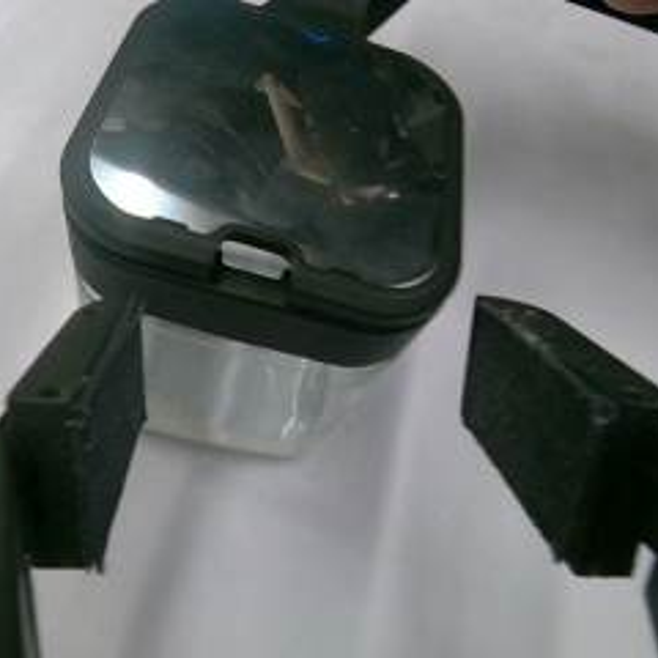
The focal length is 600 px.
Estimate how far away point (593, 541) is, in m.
0.076
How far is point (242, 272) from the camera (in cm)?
10.6
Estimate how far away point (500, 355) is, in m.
0.093
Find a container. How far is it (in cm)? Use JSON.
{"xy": [261, 160], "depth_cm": 11.4}
